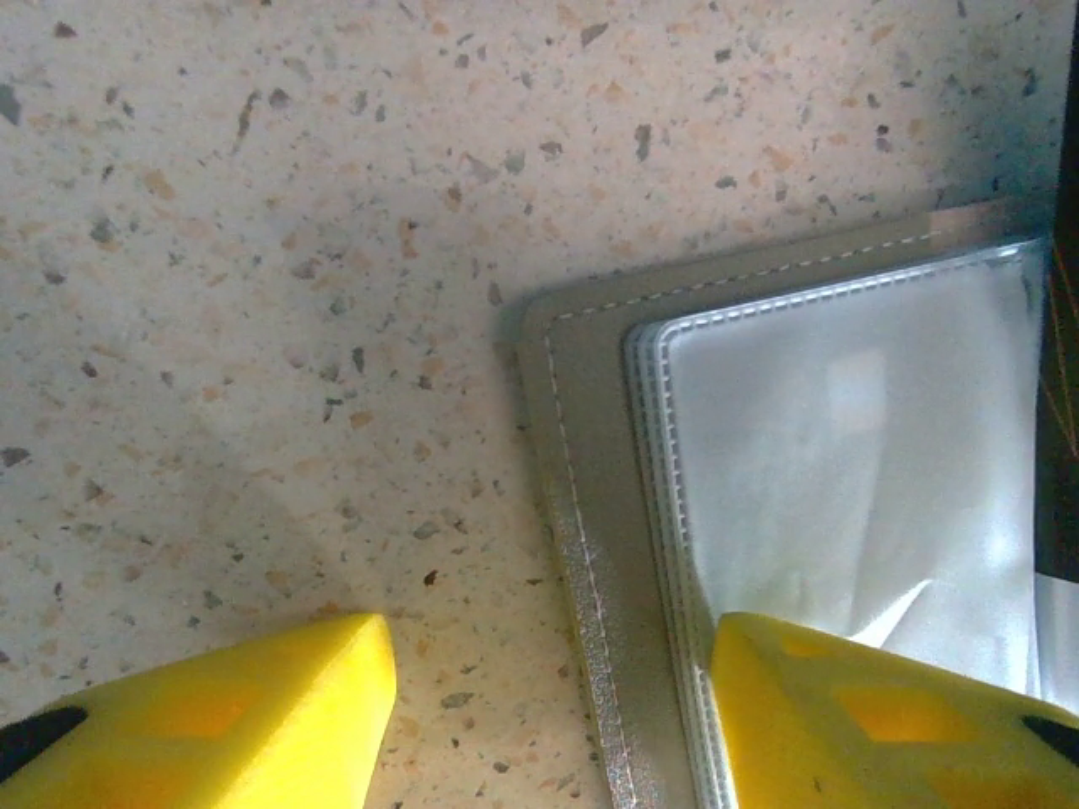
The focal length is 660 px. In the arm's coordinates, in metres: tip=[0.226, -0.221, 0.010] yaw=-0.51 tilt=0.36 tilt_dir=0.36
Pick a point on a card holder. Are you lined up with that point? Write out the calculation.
Card holder: pixel (590, 506)
Spot straight below the gripper: (542, 631)
Gap right in the picture ≈ 0.006 m
Gap up in the picture ≈ 0.020 m
Picture right, in the arm's axes = (cos(yaw), sin(yaw)) = (cos(-0.51), sin(-0.51)) = (0.873, -0.488)
Picture up, in the arm's axes = (-sin(yaw), cos(yaw)) = (0.488, 0.873)
Move = gap right * picture right + gap up * picture up = 0.006 * (0.873, -0.488) + 0.020 * (0.488, 0.873) = (0.015, 0.015) m
Target = tip + move = (0.226, -0.221) + (0.015, 0.015) = (0.241, -0.206) m
Distance to move = sqrt(0.015^2 + 0.015^2) = 0.021 m
Lined up (within 0.02 m)? 0.021 >= 0.02, so no
